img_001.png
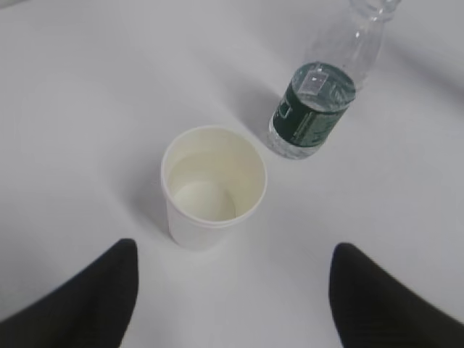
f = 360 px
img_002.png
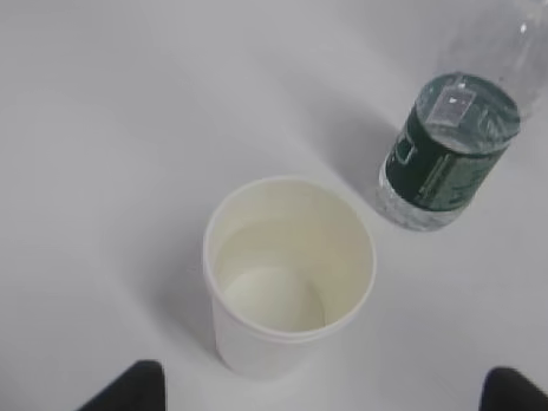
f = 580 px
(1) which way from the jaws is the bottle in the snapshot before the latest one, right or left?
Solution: right
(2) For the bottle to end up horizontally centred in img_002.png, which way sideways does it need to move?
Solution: left
